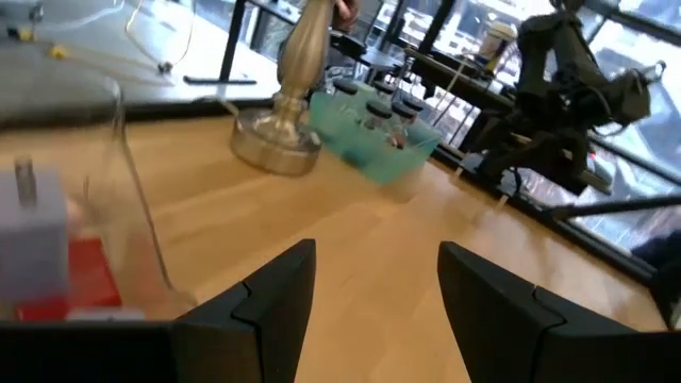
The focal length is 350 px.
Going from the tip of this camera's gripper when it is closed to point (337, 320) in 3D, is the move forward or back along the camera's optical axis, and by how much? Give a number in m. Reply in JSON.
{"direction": "forward", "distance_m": 0.185}

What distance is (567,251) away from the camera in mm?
631

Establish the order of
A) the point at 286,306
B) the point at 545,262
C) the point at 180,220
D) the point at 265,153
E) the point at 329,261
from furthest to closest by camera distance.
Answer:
the point at 545,262 → the point at 265,153 → the point at 329,261 → the point at 180,220 → the point at 286,306

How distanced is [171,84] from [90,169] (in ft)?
8.268

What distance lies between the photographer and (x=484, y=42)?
1.408 metres

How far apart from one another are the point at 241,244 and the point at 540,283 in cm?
42.0

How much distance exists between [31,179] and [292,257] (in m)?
0.239

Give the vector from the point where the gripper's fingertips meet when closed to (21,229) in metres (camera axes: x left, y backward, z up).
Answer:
(0.192, -0.083, 0.000)

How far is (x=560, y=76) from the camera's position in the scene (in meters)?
0.575

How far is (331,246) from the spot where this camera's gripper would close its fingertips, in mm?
268

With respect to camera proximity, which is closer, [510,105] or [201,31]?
[510,105]

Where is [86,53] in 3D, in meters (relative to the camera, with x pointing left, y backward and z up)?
(1.807, -2.394, 0.994)

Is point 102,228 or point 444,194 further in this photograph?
point 444,194

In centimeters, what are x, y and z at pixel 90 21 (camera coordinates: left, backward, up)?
(216.3, -291.5, 148.3)

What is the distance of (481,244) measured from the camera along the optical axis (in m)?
0.520

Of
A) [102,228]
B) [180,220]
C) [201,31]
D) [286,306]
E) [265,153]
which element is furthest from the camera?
[201,31]

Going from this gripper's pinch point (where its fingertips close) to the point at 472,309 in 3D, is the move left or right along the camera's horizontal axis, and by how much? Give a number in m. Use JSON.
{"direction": "right", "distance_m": 0.021}

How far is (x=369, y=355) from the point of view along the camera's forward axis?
0.910ft

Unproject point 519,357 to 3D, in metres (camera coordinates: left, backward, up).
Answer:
(-0.033, -0.064, -0.030)

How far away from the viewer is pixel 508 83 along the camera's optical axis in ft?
3.916

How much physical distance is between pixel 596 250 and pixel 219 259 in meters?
0.707

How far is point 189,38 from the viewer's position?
3.554 metres

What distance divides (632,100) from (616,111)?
0.082 ft

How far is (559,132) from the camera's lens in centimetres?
48.7

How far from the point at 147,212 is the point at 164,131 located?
16.1cm

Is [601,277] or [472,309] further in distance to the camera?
[601,277]

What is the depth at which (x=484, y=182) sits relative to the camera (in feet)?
2.380
